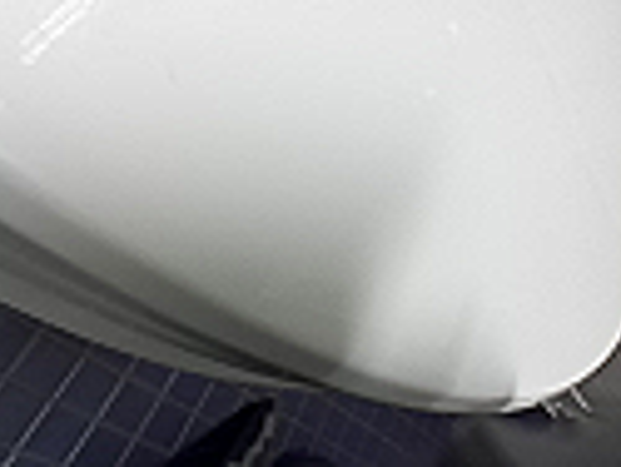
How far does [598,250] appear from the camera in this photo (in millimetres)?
205

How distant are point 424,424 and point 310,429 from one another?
0.315m

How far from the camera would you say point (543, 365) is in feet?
0.538

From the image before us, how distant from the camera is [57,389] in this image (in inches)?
19.09

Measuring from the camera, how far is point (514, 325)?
0.152 meters

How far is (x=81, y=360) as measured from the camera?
1.653 feet

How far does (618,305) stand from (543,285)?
3.32 inches

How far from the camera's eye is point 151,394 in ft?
1.801

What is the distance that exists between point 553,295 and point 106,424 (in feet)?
1.681

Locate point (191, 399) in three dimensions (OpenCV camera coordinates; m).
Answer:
(-0.155, 0.218, 0.581)

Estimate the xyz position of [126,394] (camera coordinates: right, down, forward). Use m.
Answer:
(-0.218, 0.192, 0.531)

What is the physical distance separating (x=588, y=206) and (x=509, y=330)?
3.61 inches

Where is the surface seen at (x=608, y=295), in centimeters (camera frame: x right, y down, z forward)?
(14.5, 3.0, 21.0)

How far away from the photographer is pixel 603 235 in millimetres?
210

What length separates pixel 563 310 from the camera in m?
0.178

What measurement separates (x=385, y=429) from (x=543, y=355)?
2.384ft

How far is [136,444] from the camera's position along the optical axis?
0.531m
